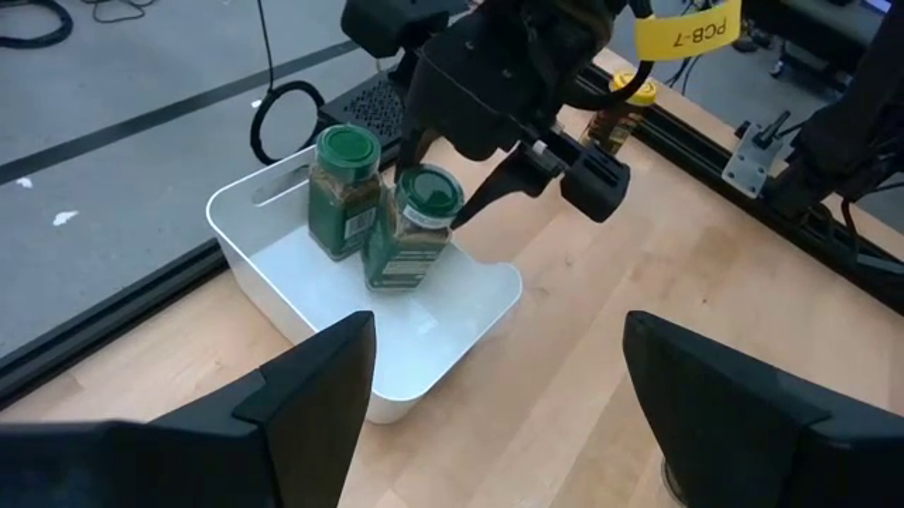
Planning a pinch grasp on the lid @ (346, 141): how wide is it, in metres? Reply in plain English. The width across the lid @ (346, 141) works out to 0.043 meters.
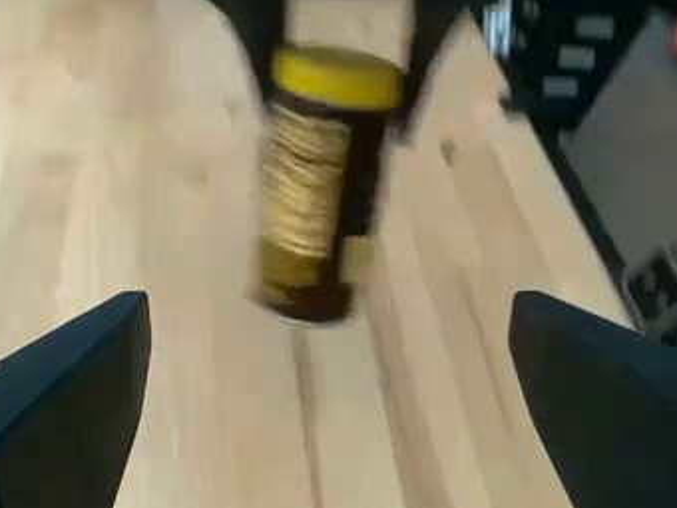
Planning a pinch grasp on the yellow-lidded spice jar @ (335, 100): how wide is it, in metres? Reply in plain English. The width across the yellow-lidded spice jar @ (335, 100) works out to 0.047 meters.
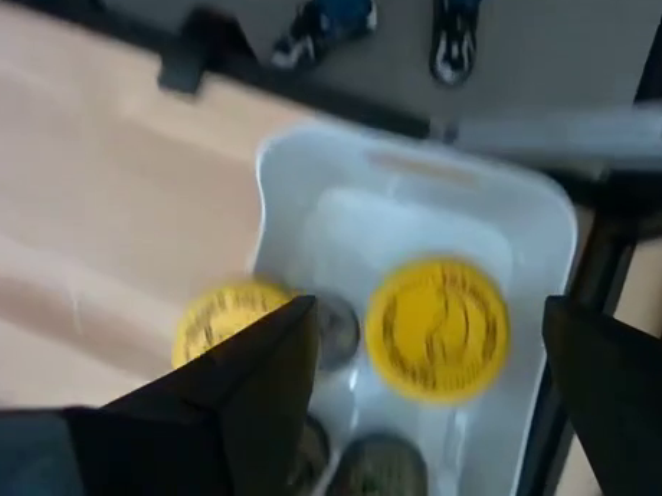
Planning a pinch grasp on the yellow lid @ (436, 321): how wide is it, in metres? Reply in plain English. The width across the yellow lid @ (436, 321) works out to 0.047 meters.
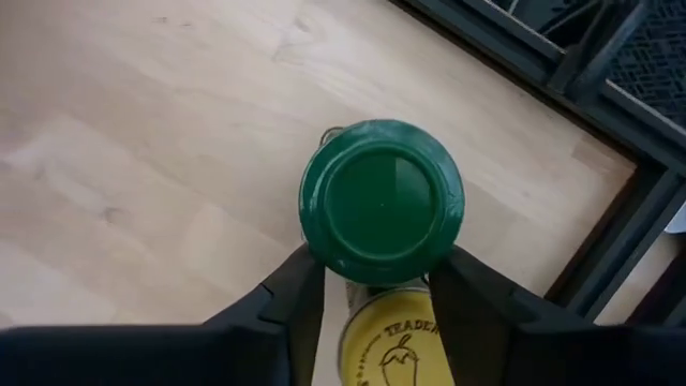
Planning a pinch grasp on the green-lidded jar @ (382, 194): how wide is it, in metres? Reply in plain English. The width across the green-lidded jar @ (382, 194) works out to 0.042 meters.
